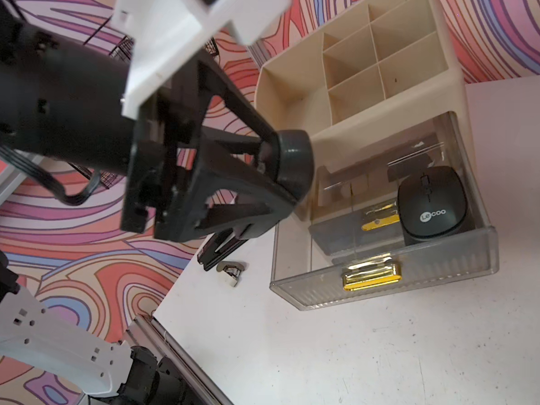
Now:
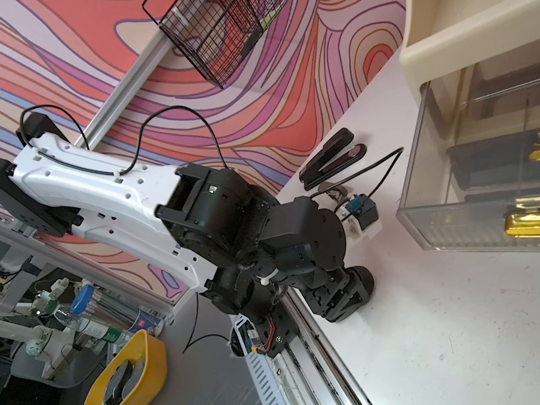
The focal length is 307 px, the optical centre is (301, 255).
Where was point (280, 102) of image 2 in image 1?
hidden
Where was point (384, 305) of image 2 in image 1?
[288, 366]
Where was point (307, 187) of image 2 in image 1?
[206, 268]
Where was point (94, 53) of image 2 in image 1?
out of view
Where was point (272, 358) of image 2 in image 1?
out of view
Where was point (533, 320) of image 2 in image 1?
[398, 349]
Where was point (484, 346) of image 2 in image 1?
[369, 380]
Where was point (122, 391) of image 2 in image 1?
out of view
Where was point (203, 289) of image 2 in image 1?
[98, 395]
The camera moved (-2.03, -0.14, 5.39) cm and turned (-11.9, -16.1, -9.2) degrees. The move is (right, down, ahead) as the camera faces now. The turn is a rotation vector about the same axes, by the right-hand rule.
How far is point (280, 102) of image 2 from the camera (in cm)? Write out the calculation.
In image 1: hidden, so can't triangulate
Depth by eye ≈ 73.7 cm
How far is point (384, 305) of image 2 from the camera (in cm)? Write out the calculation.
In image 1: (288, 366)
Lens distortion: small, but non-square pixels can throw off triangulation
Depth by eye ≈ 45.1 cm
